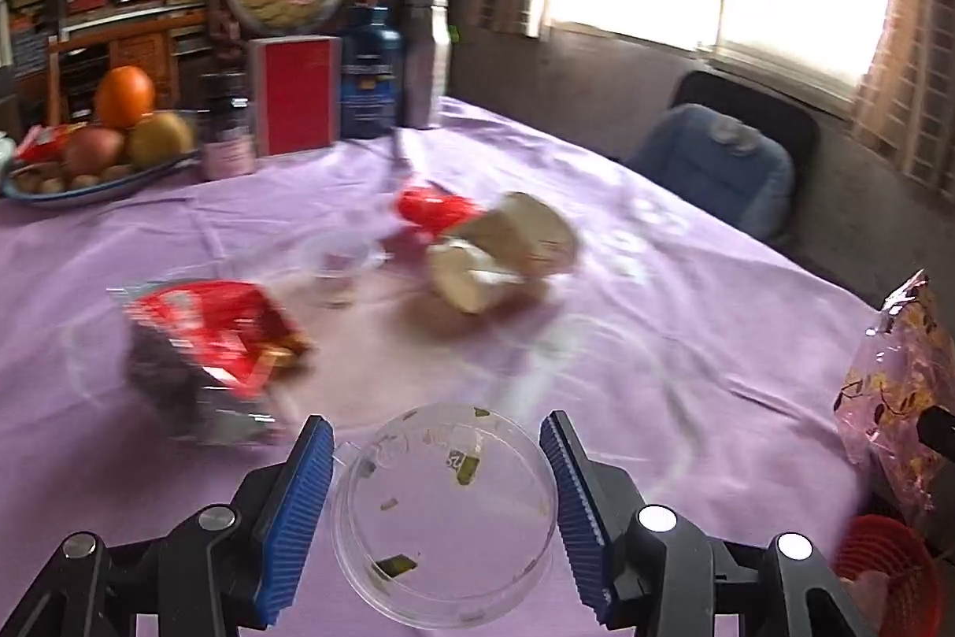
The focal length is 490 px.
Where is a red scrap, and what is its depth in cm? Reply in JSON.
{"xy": [430, 209], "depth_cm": 37.2}
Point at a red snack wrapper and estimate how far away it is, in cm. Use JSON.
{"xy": [217, 342], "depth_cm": 20.8}
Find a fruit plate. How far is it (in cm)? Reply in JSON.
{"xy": [99, 153], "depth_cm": 43.3}
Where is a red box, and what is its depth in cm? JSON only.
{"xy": [296, 94], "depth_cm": 52.8}
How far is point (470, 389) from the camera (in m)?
0.258
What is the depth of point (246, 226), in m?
0.395
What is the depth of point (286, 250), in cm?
35.4
